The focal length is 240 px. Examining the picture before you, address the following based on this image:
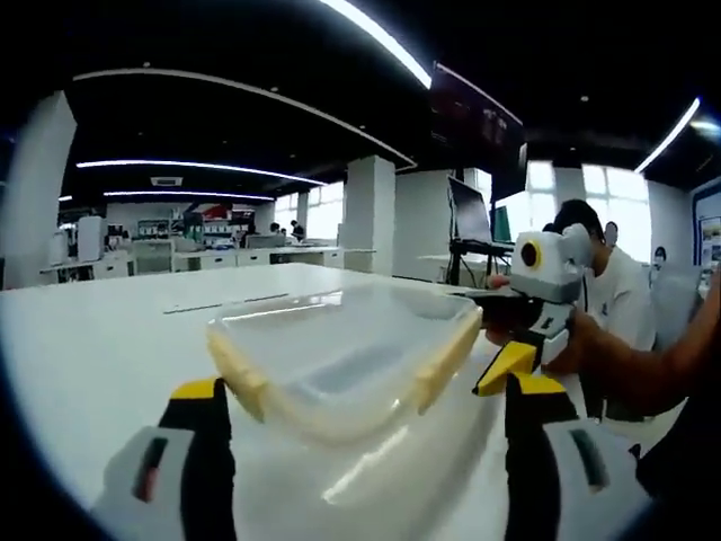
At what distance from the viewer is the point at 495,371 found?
0.114 meters

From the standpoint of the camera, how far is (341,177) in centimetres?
537.5

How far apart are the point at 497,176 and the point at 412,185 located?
14.515 feet

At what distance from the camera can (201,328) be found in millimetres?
291

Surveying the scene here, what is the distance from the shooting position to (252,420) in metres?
0.136

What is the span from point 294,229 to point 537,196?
533.2cm

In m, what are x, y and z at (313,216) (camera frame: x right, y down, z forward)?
(-1.327, -1.317, 5.767)

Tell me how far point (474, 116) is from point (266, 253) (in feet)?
7.977

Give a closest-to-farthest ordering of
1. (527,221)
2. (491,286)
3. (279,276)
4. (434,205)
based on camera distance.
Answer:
1. (491,286)
2. (279,276)
3. (527,221)
4. (434,205)

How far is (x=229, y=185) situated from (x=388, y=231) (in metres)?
4.368

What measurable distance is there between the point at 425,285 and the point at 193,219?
19.461ft

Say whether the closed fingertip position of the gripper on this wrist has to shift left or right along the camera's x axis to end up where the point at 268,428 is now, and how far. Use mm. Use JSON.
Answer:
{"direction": "left", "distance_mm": 68}

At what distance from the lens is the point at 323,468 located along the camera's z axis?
104 mm

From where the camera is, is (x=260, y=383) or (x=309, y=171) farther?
(x=309, y=171)

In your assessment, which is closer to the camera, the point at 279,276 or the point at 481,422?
the point at 481,422

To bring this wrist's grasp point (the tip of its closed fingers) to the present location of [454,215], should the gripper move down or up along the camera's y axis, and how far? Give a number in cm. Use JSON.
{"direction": "up", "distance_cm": 24.6}

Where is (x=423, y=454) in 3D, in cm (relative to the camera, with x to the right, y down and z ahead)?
(3.6, 11.9, 11.6)

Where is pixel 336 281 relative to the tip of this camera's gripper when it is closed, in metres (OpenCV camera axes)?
(-0.095, -0.013, 0.636)

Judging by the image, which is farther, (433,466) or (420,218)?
(420,218)

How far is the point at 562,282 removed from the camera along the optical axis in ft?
0.518

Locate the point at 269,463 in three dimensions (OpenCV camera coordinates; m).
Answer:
(-0.059, 0.119, 0.100)

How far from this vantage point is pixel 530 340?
5.18 inches

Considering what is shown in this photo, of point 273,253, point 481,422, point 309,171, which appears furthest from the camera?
point 309,171

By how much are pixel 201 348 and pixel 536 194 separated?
511.0 cm

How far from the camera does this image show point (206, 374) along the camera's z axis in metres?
0.181

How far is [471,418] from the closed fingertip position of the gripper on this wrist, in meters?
0.110

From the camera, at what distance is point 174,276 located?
666 millimetres
